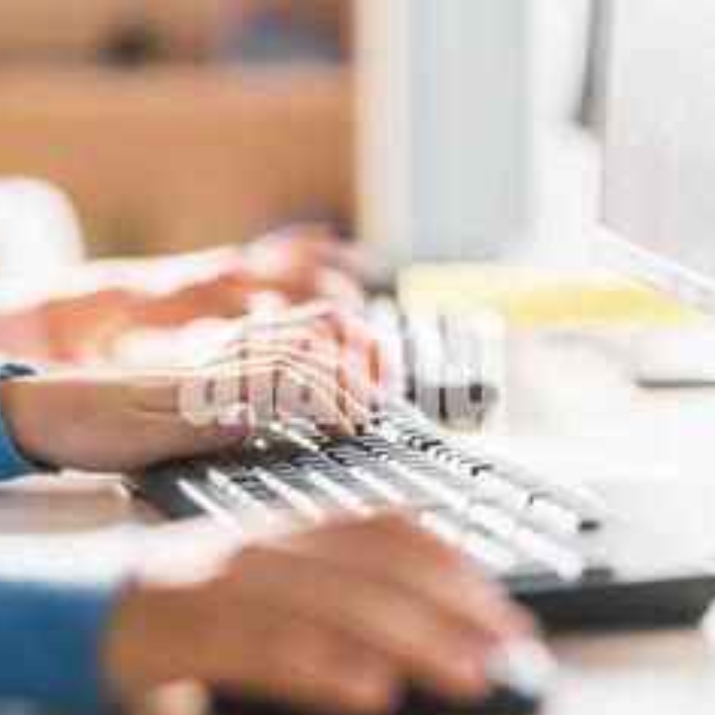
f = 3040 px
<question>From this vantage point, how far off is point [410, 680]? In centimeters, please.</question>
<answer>91.4 cm from the camera.</answer>
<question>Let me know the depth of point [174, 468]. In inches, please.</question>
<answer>About 49.0 in from the camera.</answer>
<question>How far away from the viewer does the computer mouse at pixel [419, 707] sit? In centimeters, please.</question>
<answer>Somewhere near 92.6 cm.</answer>
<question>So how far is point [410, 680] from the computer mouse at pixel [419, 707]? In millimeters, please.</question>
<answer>approx 16 mm</answer>
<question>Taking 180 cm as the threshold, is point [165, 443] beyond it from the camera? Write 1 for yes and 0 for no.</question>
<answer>0</answer>
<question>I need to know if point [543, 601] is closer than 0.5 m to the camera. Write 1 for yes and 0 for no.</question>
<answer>0</answer>
